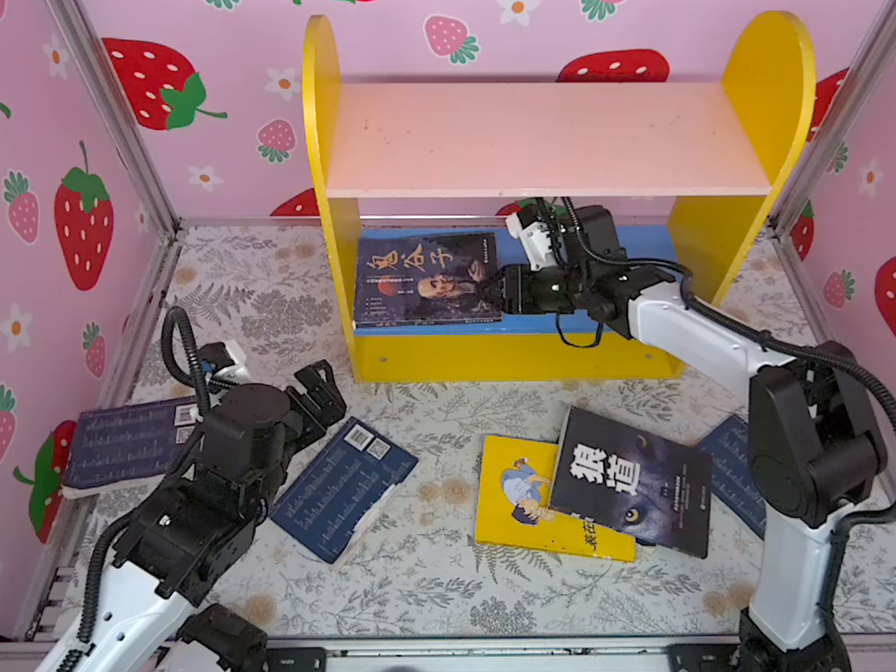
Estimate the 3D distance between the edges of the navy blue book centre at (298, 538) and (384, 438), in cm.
17.6
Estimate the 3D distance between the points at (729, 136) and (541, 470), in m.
0.499
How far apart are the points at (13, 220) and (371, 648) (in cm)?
70.8
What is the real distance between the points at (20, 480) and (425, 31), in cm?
84.5
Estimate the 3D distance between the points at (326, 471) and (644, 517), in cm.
43.7
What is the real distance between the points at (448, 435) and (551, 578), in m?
0.240
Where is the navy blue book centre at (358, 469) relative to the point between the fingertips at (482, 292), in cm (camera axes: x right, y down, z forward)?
-17.7, 25.2, -0.9
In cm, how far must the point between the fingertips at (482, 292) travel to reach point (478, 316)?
4.3
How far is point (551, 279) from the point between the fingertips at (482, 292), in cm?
13.4
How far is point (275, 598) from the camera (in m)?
0.820
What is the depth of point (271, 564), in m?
0.847
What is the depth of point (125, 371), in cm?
108.7
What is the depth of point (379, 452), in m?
0.937
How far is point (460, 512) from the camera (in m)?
0.887
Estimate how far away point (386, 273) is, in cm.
94.7
